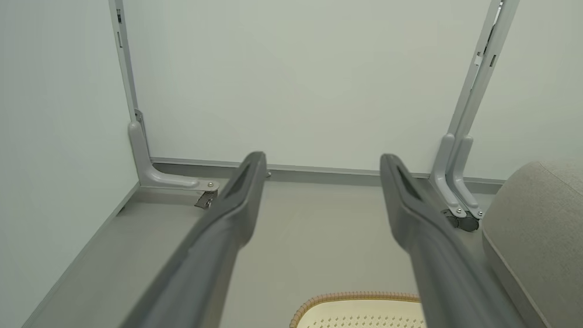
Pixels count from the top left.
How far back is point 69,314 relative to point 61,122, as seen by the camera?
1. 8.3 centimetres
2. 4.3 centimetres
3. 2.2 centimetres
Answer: 1. 8.3 centimetres
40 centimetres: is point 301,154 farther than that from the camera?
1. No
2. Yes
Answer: 2. Yes
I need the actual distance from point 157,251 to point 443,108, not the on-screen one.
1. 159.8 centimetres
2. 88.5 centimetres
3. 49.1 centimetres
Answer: 2. 88.5 centimetres
